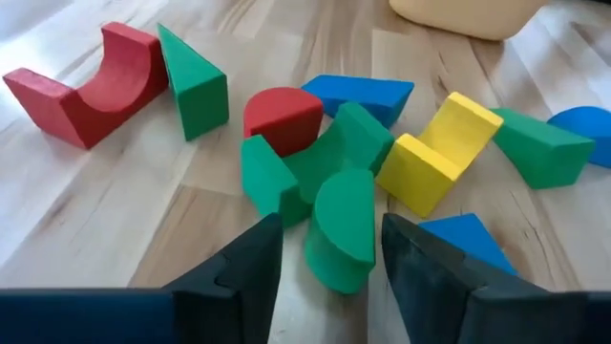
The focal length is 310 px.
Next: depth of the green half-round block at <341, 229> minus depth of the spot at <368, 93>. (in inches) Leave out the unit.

-3

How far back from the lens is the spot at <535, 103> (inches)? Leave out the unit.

9

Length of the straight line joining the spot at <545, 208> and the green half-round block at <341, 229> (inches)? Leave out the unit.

5

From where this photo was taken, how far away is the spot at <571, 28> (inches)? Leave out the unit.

13

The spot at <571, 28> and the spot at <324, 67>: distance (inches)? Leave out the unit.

12

